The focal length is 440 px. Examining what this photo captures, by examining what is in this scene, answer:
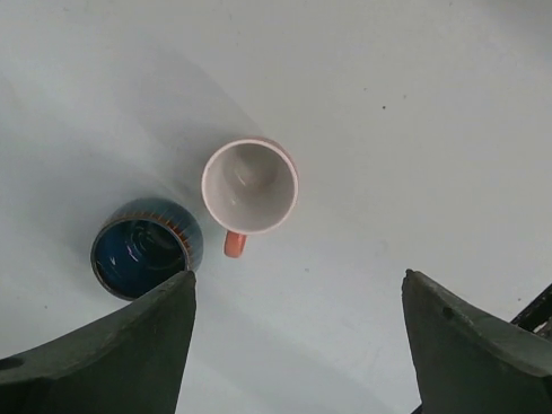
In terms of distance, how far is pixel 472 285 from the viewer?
0.416 metres

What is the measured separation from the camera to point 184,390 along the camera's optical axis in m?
0.454

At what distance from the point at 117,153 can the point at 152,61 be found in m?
0.085

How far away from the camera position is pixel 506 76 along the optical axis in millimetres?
369

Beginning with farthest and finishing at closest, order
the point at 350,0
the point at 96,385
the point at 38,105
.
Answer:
the point at 38,105, the point at 350,0, the point at 96,385

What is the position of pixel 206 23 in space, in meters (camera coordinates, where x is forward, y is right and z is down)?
(0.370, -0.057, -0.150)

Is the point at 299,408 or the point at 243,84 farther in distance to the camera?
the point at 299,408

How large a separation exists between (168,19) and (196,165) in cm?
12.0

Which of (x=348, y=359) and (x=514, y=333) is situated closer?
(x=514, y=333)

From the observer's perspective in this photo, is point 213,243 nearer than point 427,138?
No

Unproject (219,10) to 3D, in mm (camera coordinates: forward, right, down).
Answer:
(367, -45, -159)

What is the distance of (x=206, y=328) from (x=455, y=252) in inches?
9.98

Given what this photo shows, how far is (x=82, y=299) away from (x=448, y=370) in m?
0.406

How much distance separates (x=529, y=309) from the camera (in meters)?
0.422

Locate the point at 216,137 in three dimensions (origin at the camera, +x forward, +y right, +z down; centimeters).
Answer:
(39.1, -5.1, -6.0)

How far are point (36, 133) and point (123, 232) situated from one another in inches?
4.50

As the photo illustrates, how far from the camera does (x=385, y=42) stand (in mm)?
367

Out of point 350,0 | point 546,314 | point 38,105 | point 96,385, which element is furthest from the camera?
point 546,314

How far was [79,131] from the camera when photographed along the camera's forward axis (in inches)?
15.48

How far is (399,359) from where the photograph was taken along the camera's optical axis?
0.438 metres

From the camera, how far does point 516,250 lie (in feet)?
1.333

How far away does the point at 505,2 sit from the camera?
356 millimetres

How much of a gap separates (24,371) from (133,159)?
1.131ft
